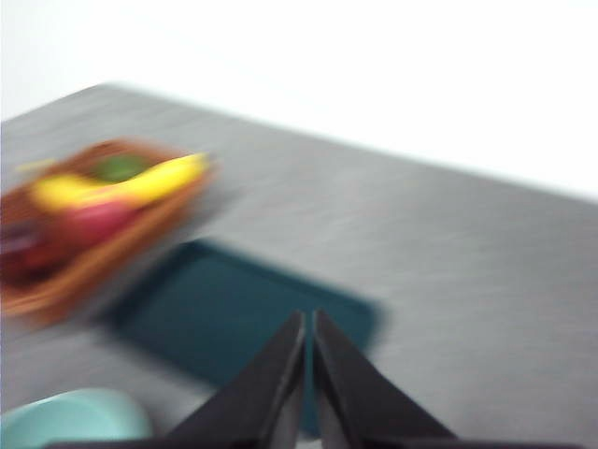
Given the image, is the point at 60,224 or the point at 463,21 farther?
the point at 463,21

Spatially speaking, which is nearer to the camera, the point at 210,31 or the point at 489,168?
the point at 489,168

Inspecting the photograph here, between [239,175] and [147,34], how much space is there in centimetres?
39.3

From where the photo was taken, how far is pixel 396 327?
45.0 centimetres

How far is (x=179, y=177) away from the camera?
534 millimetres

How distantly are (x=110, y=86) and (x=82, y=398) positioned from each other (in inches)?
31.90

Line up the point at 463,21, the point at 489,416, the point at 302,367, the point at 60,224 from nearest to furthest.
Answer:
the point at 302,367 → the point at 489,416 → the point at 60,224 → the point at 463,21

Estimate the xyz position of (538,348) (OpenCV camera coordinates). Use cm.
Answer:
(23.8, 12.8, 43.4)

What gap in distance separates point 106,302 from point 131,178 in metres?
0.179

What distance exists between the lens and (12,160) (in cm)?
68.9

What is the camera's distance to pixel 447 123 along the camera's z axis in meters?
0.678

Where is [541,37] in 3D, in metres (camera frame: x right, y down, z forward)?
(0.312, -0.246, 0.561)

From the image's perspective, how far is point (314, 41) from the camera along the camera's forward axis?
2.285 feet

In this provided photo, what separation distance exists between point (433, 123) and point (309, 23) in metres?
0.257

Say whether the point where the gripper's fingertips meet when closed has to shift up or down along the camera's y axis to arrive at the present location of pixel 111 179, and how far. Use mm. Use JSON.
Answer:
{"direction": "up", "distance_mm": 89}

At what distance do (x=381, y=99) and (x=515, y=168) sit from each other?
240mm

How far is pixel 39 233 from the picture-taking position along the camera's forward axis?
457mm

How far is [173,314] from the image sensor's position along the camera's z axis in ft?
1.476

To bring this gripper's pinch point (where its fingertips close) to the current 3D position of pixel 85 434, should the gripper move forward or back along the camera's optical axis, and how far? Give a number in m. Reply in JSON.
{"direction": "forward", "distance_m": 0.206}

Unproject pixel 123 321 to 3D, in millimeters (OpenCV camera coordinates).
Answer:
(-190, 102, 441)

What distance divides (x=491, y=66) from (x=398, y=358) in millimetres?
439

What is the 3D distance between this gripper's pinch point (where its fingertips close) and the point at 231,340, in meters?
0.325

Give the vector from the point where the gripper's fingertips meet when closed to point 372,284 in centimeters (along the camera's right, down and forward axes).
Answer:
(7.7, 4.3, 37.5)

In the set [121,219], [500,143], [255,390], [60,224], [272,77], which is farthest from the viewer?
[272,77]

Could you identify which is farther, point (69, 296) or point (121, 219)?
point (121, 219)

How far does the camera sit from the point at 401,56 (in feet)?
2.135

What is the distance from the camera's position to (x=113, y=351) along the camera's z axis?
416 millimetres
